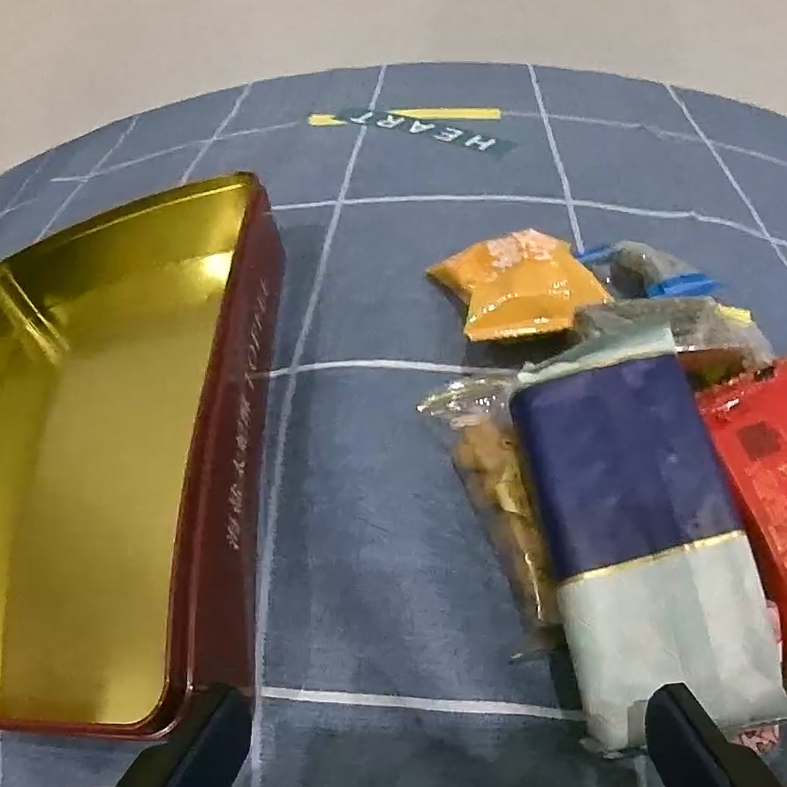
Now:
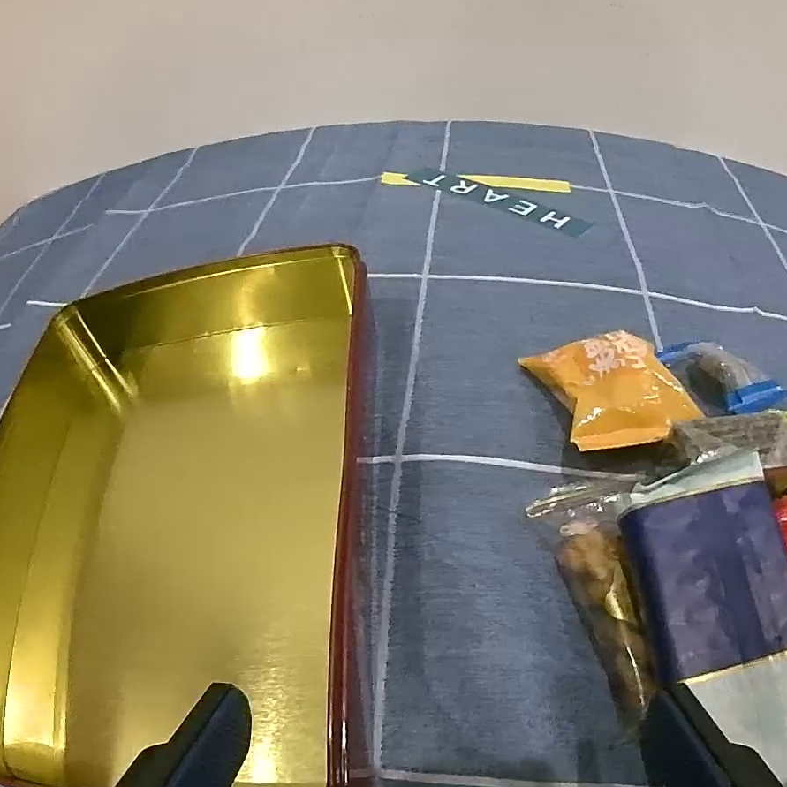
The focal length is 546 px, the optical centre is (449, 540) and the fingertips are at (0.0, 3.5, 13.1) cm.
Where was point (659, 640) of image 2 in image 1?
[552, 531]
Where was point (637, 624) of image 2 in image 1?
[530, 517]
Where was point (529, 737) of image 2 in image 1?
[411, 648]
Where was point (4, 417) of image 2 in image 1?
out of view
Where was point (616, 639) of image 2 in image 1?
[510, 537]
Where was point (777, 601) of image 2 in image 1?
[694, 485]
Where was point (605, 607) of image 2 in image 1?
[498, 501]
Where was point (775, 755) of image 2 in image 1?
[701, 671]
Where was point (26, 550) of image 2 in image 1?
out of view
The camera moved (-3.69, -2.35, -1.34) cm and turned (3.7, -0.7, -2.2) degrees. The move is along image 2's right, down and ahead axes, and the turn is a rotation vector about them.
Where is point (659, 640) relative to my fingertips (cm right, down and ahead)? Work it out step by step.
In image 1: (552, 531)
Lens distortion: too large to triangulate
Depth ≈ 16.0 cm
Right of the camera ≈ 6.6 cm
Down from the camera ≈ 3.1 cm
Offset = (right, down, depth) - fingertips = (6.6, 3.1, 16.0) - (0.0, 3.5, 13.1) = (6.6, -0.4, 2.9) cm
Would closing now pinch that exact spot? no
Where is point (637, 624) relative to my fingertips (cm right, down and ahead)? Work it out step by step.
In image 1: (530, 517)
Lens distortion: too large to triangulate
Depth ≈ 17.6 cm
Right of the camera ≈ 6.4 cm
Down from the camera ≈ 2.8 cm
Offset = (right, down, depth) - fingertips = (6.4, 2.8, 17.6) - (0.0, 3.5, 13.1) = (6.4, -0.7, 4.5) cm
Would closing now pinch that exact spot? no
